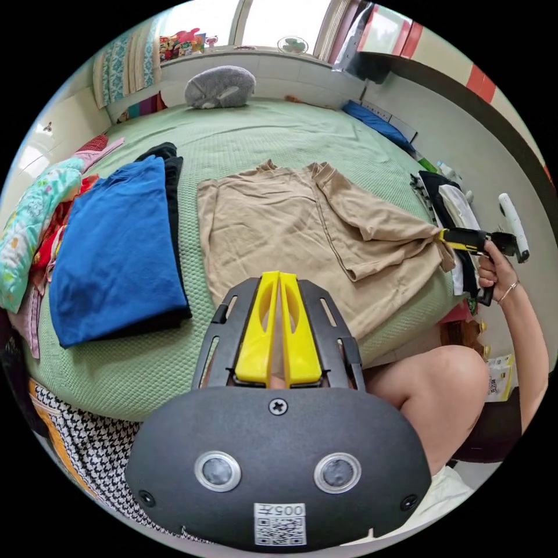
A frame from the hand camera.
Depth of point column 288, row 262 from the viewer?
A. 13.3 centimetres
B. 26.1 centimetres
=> B
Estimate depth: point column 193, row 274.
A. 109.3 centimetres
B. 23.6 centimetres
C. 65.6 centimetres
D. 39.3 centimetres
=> B
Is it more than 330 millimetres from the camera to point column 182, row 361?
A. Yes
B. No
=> B
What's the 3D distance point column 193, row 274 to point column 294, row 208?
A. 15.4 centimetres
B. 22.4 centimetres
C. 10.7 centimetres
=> B
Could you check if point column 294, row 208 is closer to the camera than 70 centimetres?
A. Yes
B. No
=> A
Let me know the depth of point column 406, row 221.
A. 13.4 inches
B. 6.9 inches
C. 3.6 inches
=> A
